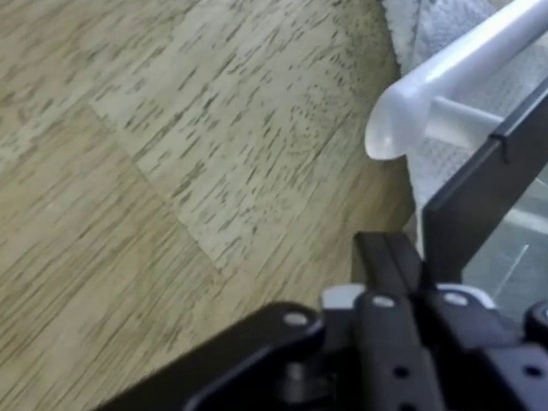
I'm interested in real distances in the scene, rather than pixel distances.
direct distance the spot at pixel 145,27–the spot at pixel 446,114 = 9.7 cm
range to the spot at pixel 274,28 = 20.3 cm
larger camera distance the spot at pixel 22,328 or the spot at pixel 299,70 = The spot at pixel 299,70
